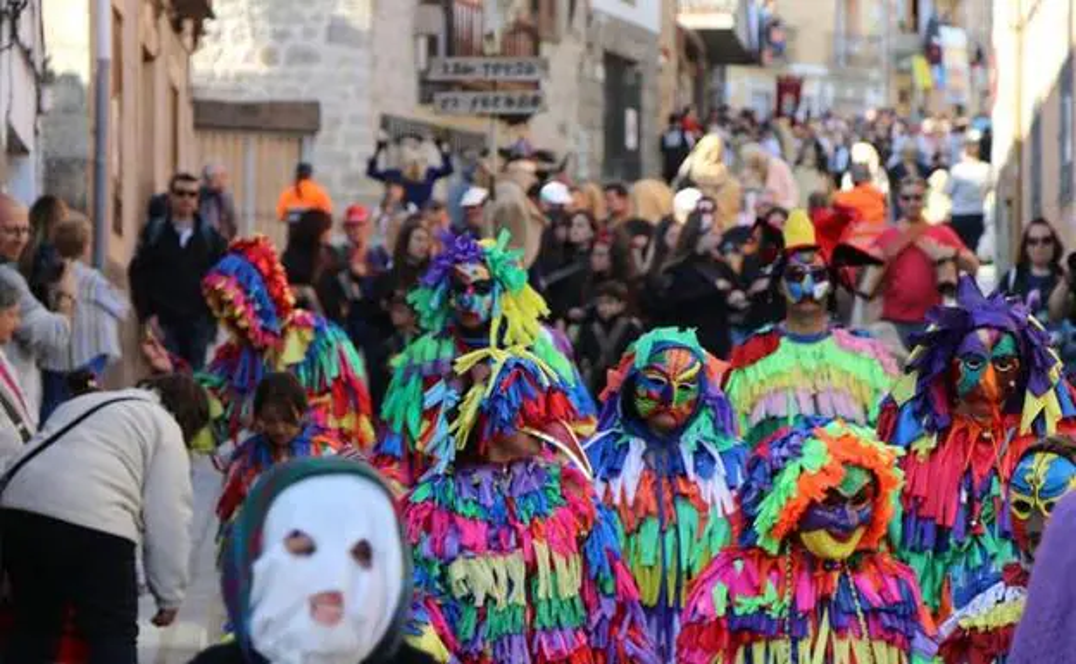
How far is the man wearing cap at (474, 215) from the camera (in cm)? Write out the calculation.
Edges: (477, 185), (472, 234)
Physical span ~ 34.3 cm
Span in pixels = sqrt((477 - 472)**2 + (234 - 185)**2) = 49 px
Focal length ~ 3500 px
Distance from the camera = focal length * physical span / span in pixels = 3500 * 34.3 / 49 = 2450.0 cm
